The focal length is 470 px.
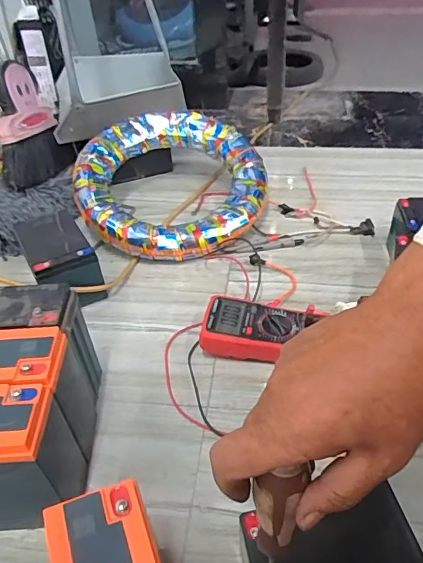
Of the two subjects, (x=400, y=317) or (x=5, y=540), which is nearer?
(x=400, y=317)

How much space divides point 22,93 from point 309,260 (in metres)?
0.721

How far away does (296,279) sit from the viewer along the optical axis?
0.863 m

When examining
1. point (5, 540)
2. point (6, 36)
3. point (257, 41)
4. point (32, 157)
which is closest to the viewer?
point (5, 540)

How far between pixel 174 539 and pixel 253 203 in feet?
2.078

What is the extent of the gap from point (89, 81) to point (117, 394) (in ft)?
3.245

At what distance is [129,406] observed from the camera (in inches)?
26.26

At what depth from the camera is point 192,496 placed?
55.1 centimetres

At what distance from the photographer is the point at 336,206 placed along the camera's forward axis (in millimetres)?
1050

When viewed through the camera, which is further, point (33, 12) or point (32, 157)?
point (33, 12)

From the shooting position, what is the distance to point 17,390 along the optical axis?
1.553 feet

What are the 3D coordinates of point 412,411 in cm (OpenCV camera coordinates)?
(9.5, 6.1, 21.1)

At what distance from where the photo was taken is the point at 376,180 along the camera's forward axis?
44.53 inches

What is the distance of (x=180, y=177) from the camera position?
1.203m

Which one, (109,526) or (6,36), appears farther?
(6,36)

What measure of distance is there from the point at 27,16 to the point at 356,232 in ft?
3.390

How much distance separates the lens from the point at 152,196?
1137mm

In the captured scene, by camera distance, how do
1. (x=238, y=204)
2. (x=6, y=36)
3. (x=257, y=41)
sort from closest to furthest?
(x=238, y=204)
(x=6, y=36)
(x=257, y=41)

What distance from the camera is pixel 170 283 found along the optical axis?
88.9 cm

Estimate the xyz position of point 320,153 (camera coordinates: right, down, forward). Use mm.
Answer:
(279, -322, 1239)

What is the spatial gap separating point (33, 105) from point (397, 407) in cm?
112.5

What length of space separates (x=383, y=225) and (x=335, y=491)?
32.33 inches

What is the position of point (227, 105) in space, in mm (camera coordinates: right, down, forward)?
(51, -531, 1515)
